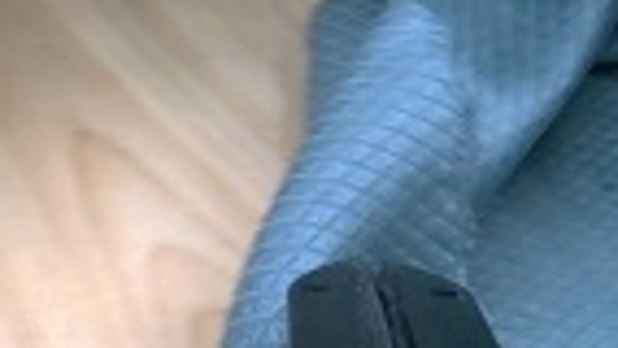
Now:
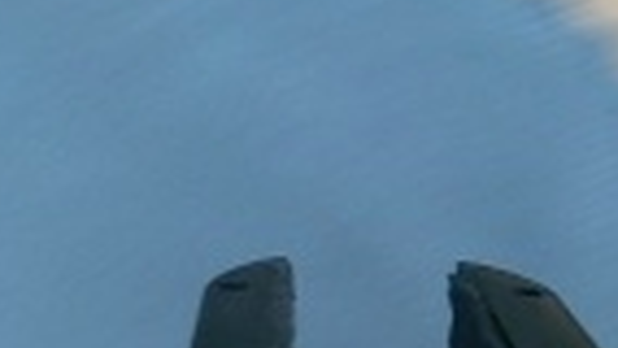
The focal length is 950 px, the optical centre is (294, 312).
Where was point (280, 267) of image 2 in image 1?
on the gripper
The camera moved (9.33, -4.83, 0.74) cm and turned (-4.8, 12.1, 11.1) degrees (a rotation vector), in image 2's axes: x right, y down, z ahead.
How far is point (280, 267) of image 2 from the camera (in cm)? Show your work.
Match in image 1: it moves with the camera, so can't triangulate
Depth by eye ~ 10.1 cm
